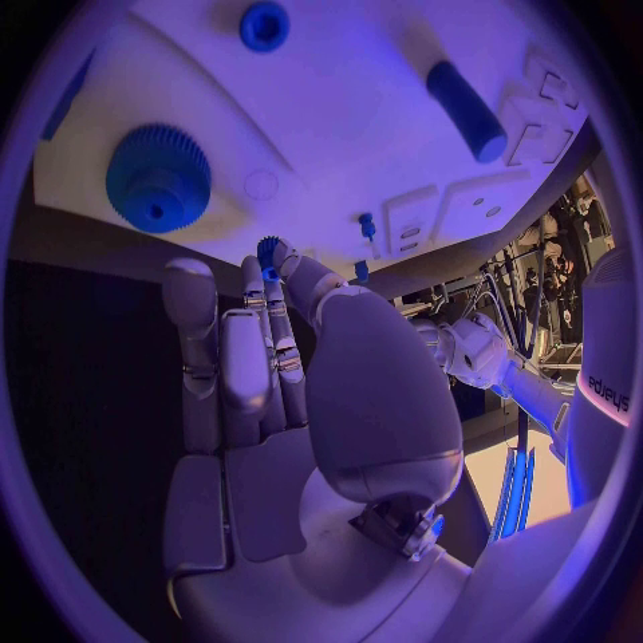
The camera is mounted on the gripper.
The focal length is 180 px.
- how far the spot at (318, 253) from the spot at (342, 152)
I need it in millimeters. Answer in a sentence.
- The direct distance between the spot at (318, 253) and the spot at (342, 152) works out to 124 millimeters.
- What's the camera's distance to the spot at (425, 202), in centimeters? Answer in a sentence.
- The distance between the lens and the spot at (425, 202) is 13.7 centimeters.
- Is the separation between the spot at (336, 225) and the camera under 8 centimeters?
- nope
